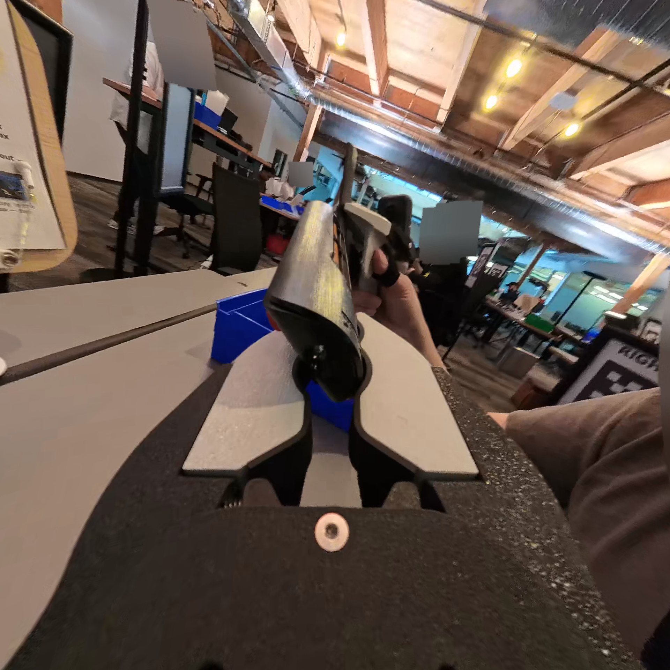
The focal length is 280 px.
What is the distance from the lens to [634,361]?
2.001 feet

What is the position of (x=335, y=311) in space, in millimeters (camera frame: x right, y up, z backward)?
(0, 7, -87)

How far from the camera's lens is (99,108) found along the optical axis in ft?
12.667

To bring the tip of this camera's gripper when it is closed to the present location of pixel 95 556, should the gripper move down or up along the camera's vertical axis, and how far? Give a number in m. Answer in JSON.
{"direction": "down", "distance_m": 0.046}

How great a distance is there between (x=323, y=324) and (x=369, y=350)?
2.7cm

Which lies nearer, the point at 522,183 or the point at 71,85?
the point at 71,85

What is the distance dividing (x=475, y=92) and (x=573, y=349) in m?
4.212

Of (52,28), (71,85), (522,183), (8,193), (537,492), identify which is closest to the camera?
(537,492)

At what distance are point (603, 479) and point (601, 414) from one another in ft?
0.253

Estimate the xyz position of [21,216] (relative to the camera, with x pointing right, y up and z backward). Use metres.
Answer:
(-0.290, 0.109, -0.260)

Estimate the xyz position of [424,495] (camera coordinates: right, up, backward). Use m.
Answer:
(0.020, -0.036, -0.063)

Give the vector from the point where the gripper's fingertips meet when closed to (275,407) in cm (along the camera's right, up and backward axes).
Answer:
(-1.6, -2.8, 6.6)

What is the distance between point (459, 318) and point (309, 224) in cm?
208.1

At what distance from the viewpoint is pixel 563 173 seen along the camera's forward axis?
460.8 centimetres

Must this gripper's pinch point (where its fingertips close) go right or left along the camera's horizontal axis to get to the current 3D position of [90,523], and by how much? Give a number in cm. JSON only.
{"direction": "left", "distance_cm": 4.5}

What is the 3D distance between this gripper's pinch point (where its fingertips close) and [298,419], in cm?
7.6

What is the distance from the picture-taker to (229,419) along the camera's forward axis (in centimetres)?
7.4

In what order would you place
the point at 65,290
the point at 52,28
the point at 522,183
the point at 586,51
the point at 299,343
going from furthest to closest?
the point at 522,183 → the point at 586,51 → the point at 52,28 → the point at 65,290 → the point at 299,343

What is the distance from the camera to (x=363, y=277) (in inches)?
12.08

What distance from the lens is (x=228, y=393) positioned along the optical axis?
82mm

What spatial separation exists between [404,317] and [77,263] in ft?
8.364

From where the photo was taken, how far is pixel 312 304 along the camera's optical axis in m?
0.083

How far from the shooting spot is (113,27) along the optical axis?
3647mm

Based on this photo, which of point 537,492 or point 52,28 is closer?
point 537,492

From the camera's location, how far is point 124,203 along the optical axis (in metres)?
1.627

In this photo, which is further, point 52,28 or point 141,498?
point 52,28

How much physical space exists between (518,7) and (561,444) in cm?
282.7
